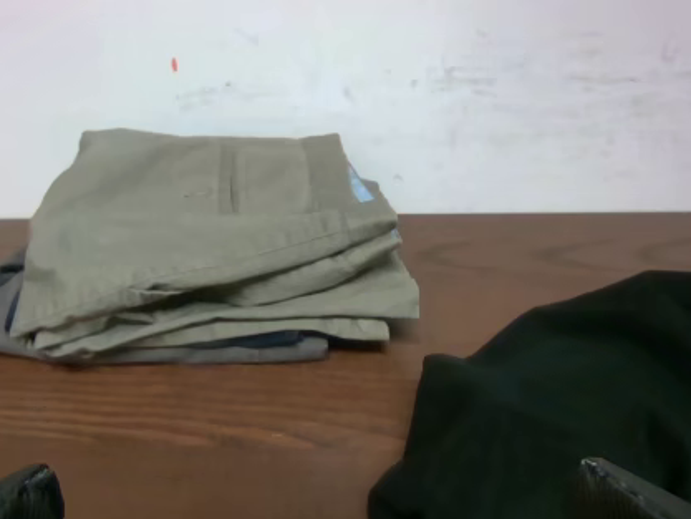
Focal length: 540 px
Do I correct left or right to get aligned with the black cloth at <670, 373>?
Right for the black cloth at <670, 373>.
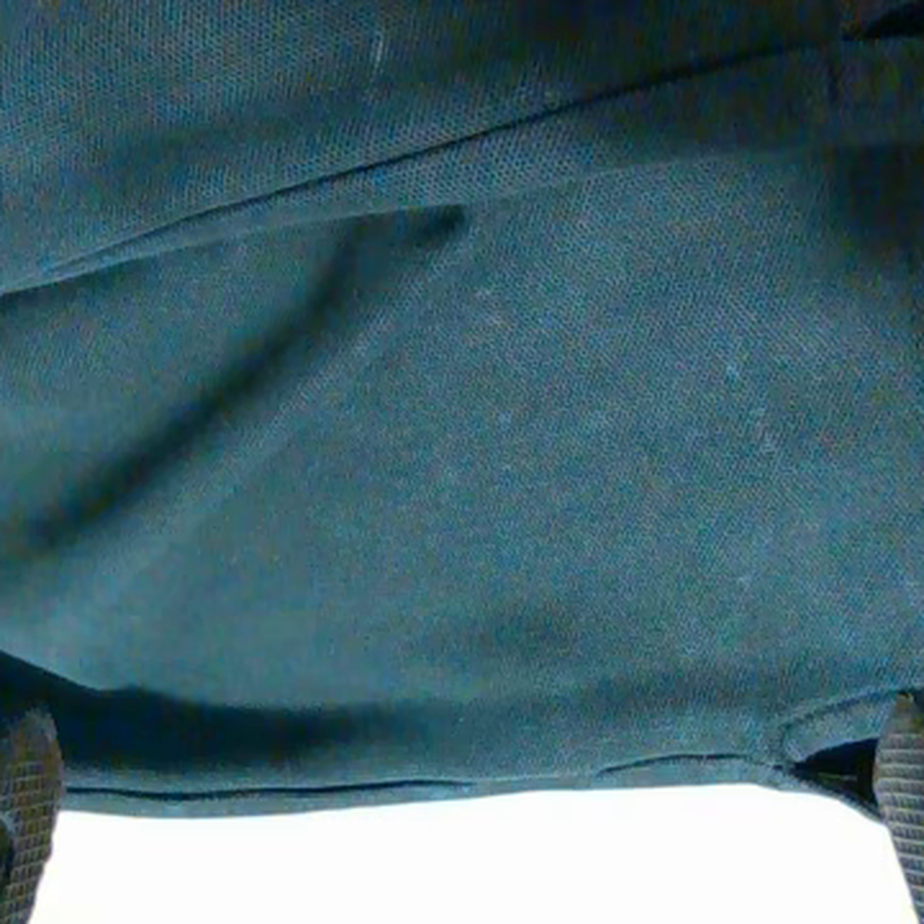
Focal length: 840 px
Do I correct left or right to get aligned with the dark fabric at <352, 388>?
Left for the dark fabric at <352, 388>.
